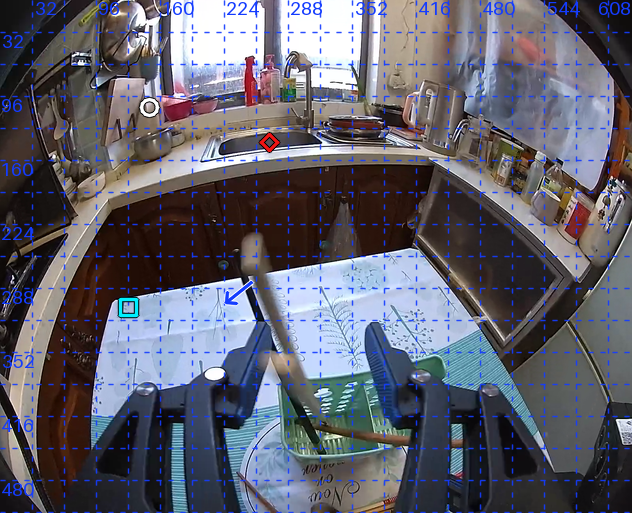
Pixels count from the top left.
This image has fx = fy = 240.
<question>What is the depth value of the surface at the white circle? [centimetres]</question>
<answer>About 67.9 centimetres</answer>
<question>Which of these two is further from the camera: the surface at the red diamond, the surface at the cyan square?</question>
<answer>The surface at the red diamond</answer>
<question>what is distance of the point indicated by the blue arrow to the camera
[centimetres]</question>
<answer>About 38.2 centimetres</answer>
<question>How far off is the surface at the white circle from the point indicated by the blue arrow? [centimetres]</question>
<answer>About 97.2 centimetres</answer>
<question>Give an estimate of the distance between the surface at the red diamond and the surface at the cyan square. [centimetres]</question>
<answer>About 69.5 centimetres</answer>
